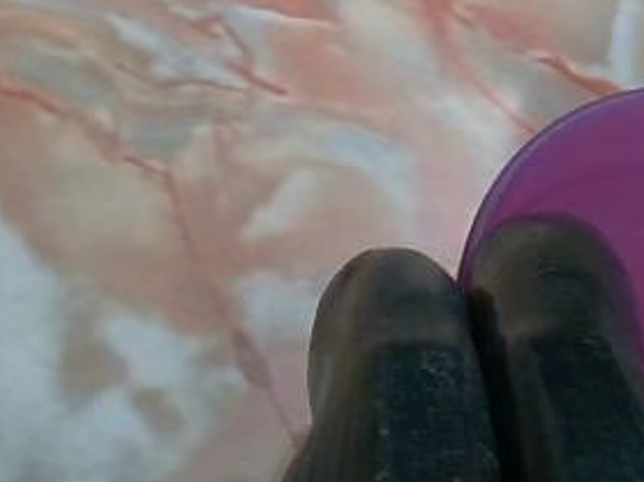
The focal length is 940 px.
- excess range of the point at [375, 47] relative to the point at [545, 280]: 13.6 centimeters
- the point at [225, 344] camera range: 18.2 centimeters
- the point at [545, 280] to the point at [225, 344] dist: 10.6 centimeters
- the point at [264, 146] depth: 20.3 centimeters
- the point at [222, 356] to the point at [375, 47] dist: 8.4 centimeters
